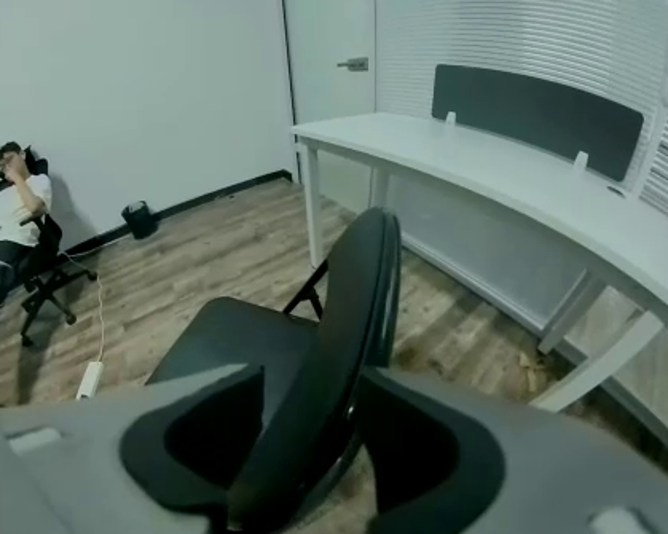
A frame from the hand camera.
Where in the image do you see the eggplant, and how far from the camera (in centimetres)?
not in view
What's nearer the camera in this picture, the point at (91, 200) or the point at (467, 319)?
the point at (467, 319)
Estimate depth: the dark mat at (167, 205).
no dark mat visible
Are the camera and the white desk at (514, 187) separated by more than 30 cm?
yes
